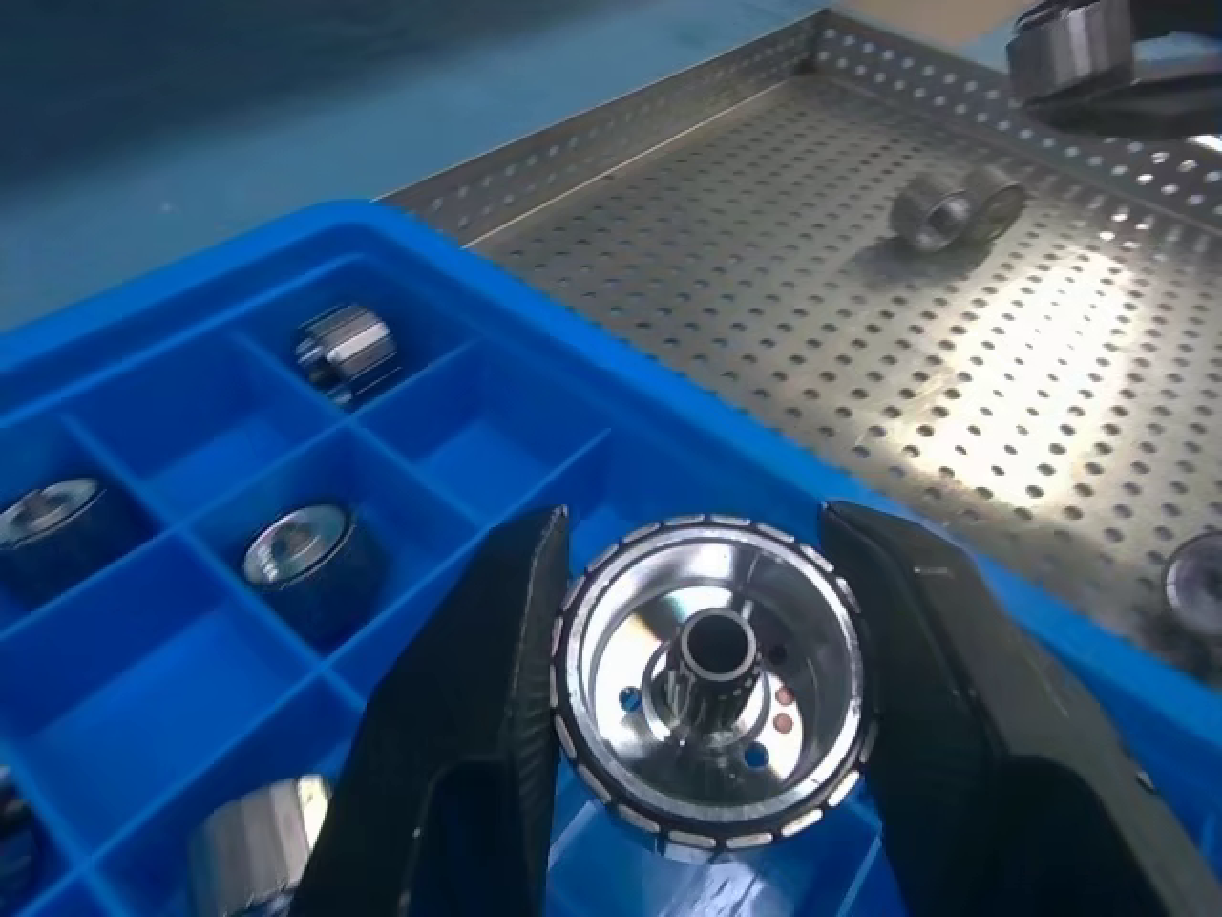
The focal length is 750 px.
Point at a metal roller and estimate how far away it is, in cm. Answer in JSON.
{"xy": [252, 849], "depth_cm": 13.6}
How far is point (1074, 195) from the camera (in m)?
0.440
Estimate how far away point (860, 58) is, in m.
0.501
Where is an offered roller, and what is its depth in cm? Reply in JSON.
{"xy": [715, 715], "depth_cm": 8.3}
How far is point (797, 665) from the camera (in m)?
0.088
